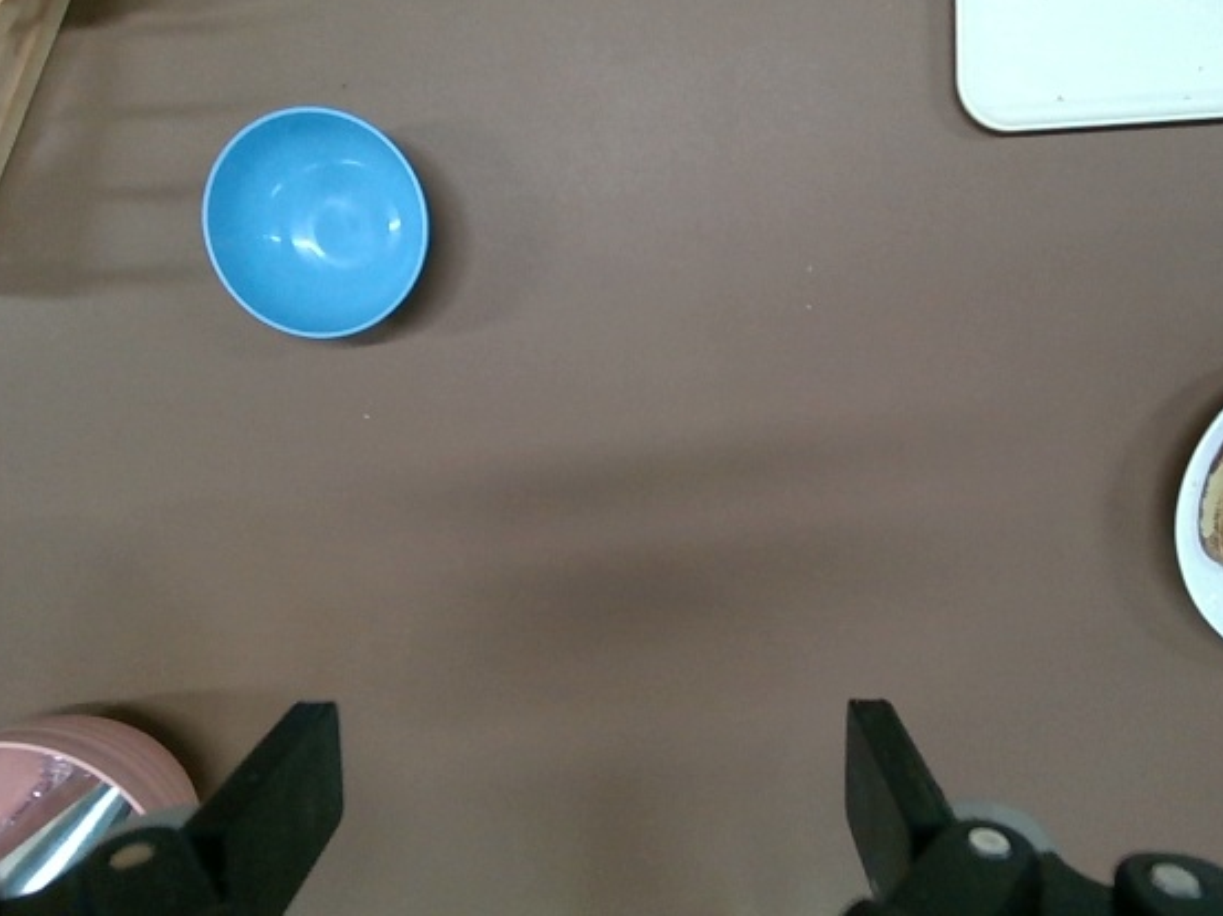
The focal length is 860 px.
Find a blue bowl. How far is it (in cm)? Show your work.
Location: (312, 206)
Edge pixels: (232, 139), (397, 305)
Apparent span = sqrt((397 - 232)^2 + (305 - 139)^2) = 234 px
True span ≈ 13.5 cm
Distance from the camera = focal length * true span / apparent span = 860 * 13.5 / 234 = 49.6 cm
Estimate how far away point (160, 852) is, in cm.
10.4
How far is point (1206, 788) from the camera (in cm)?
60.6
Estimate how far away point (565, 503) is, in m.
0.584
